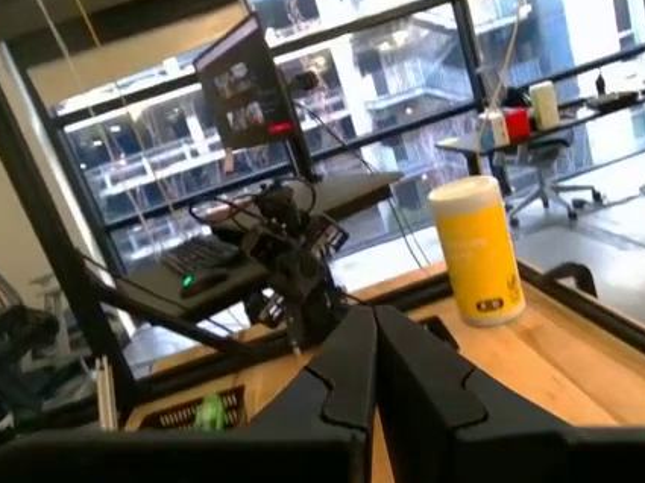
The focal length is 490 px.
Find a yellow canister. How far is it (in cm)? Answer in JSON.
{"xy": [466, 199], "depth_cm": 70.3}
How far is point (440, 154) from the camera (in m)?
3.89
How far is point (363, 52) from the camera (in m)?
3.84
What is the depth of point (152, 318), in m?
0.84
